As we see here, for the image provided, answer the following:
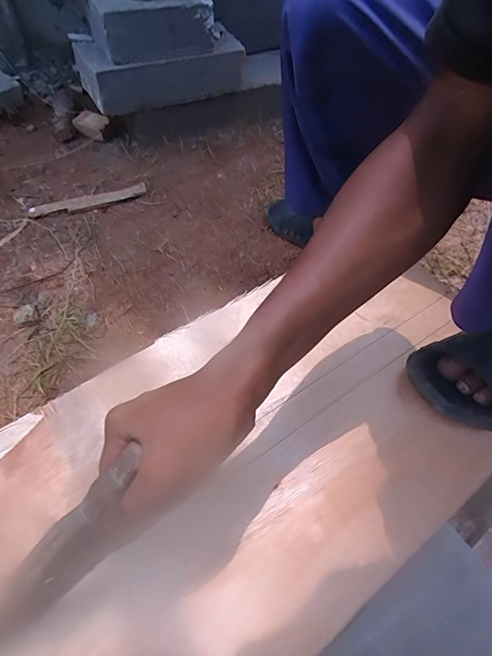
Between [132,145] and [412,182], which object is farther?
[132,145]

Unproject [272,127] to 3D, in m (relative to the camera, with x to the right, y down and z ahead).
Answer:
(0.077, -0.586, 1.149)

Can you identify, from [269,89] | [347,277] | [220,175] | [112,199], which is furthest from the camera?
[269,89]

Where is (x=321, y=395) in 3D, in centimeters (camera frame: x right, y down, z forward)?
(8.2, 7.3, 43.0)

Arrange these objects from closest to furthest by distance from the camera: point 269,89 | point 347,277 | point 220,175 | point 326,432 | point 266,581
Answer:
point 347,277
point 266,581
point 326,432
point 220,175
point 269,89

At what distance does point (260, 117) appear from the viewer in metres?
1.150

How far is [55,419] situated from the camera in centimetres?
40.8

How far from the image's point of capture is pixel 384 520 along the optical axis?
0.357m

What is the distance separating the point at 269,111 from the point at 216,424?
115.3 cm

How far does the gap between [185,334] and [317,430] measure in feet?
0.610

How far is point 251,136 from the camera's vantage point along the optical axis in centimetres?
111.8

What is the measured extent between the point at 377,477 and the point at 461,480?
84 mm

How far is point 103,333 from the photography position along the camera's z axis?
28.03 inches

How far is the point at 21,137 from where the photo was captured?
3.615ft

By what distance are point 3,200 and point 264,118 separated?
73.4 cm

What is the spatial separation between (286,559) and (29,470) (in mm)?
252

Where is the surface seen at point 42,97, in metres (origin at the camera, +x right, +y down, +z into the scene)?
(-0.620, -0.704, 1.199)

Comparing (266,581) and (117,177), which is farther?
(117,177)

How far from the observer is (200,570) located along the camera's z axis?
33.3 cm

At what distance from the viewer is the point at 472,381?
0.432 meters

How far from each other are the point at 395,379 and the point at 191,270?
0.487 meters

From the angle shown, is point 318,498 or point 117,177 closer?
point 318,498

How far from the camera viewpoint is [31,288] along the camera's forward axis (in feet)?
2.511
